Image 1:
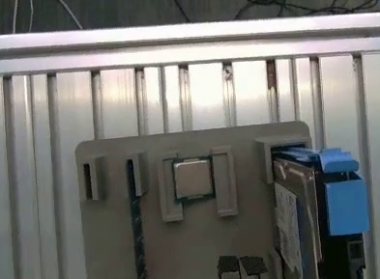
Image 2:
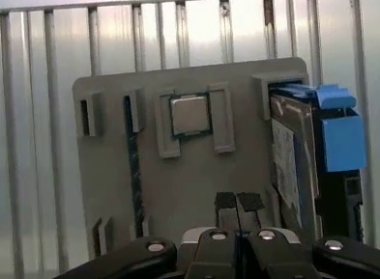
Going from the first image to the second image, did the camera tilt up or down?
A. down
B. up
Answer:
A
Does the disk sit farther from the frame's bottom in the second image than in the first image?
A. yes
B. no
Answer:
A
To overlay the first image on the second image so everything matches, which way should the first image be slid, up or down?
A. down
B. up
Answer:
B
